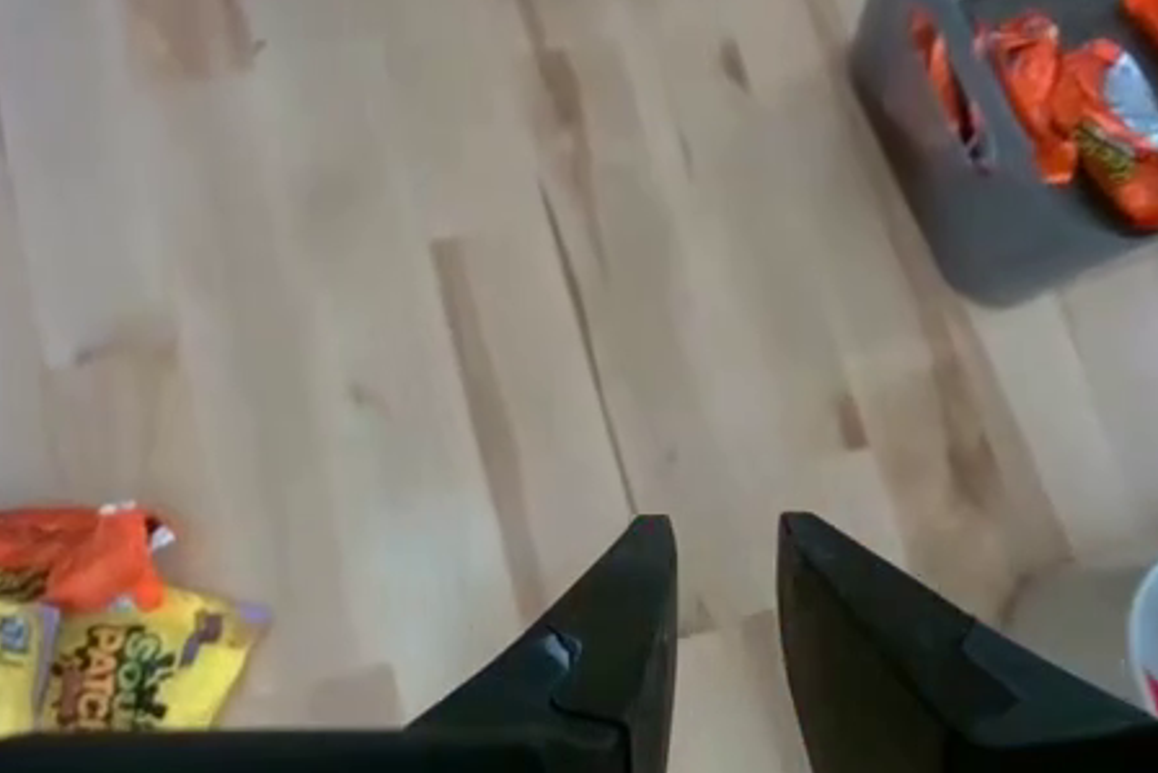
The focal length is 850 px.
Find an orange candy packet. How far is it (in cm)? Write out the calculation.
Position in the image: (63, 559)
Endpoints: (19, 510), (19, 601)
Span in pixels = 601 − 510 = 91 px
Physical span ≈ 2.8 cm
Distance from the camera = focal length × physical span / span in pixels = 850 × 2.8 / 91 = 26.2 cm
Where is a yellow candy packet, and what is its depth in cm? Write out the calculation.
Position in the image: (148, 665)
Endpoints: (55, 659), (244, 659)
Span in pixels = 244 − 55 = 189 px
Physical span ≈ 5.5 cm
Distance from the camera = focal length × physical span / span in pixels = 850 × 5.5 / 189 = 24.7 cm
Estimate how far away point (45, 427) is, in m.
0.272
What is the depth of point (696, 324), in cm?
30.0
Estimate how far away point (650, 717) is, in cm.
6.7
